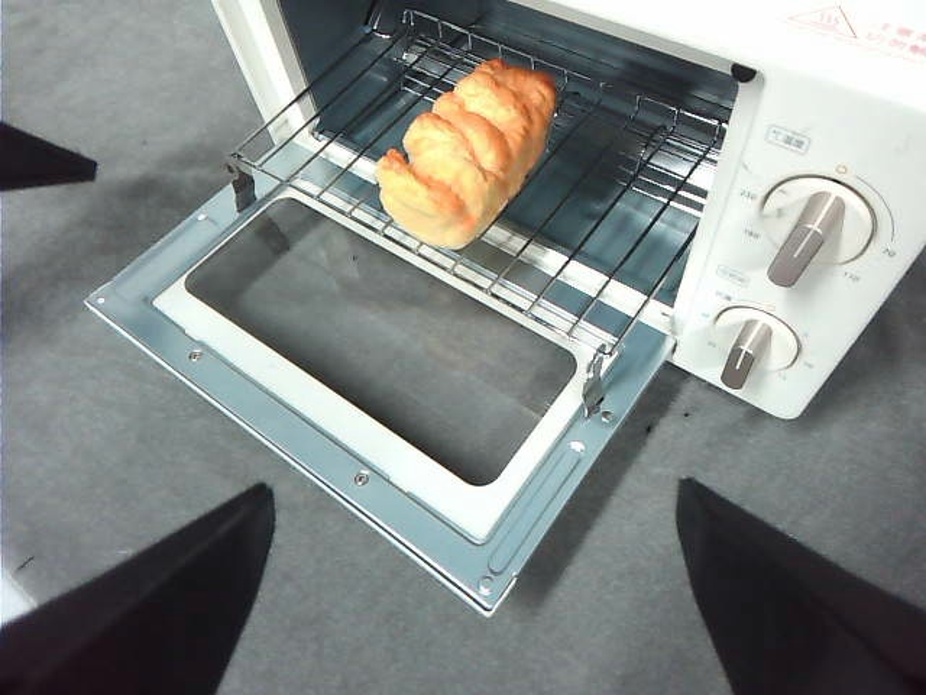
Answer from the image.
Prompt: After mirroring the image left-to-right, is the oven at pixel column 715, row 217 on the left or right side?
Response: left

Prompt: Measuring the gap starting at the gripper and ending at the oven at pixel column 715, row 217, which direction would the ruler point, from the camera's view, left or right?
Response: right

